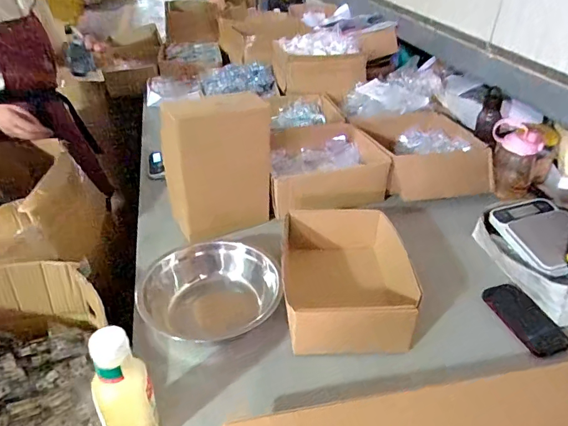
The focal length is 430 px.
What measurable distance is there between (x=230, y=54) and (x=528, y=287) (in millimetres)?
1603

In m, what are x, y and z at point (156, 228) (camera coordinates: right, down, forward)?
(-0.290, 0.035, 0.997)

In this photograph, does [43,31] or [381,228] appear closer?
[381,228]

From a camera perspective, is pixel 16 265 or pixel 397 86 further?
pixel 397 86

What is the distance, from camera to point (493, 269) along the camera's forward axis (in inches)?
36.28

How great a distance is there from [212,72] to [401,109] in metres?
0.71

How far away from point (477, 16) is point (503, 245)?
89.8 cm

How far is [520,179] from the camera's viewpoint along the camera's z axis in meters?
1.19

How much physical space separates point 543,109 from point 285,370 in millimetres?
1018

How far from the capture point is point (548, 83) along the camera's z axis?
41.68 inches

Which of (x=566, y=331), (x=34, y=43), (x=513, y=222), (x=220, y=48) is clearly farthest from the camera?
(x=220, y=48)

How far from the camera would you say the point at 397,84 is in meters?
1.50

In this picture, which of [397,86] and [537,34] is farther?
[397,86]

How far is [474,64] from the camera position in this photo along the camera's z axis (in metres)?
1.49

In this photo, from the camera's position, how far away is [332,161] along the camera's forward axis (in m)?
1.22

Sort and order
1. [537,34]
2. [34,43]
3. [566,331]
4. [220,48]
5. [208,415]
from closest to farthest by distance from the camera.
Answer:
1. [208,415]
2. [566,331]
3. [537,34]
4. [34,43]
5. [220,48]

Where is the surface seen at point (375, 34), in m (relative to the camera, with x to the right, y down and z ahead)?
(0.371, -0.725, 1.702)

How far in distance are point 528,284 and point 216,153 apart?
690 millimetres

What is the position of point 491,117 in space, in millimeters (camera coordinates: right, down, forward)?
(625, -286, 1241)

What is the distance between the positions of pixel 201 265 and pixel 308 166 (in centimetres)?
51.4

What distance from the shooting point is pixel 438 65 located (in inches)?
69.49

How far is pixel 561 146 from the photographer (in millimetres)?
1283

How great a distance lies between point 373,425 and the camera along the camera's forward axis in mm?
595
